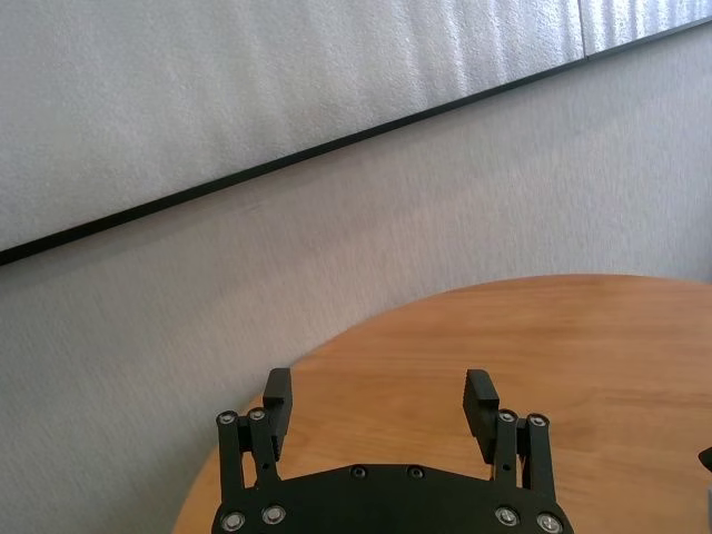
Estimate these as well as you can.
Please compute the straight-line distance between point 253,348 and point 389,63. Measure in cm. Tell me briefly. Close to 40.5 cm.
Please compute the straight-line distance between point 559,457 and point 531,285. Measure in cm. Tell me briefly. Close to 29.4 cm.
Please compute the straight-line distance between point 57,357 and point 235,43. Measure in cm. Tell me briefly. Close to 36.9 cm.
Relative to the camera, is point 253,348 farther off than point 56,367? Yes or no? Yes
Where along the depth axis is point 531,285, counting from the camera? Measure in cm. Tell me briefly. Maybe 57.6 cm.
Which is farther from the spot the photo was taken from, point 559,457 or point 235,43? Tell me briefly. The more distant is point 235,43.
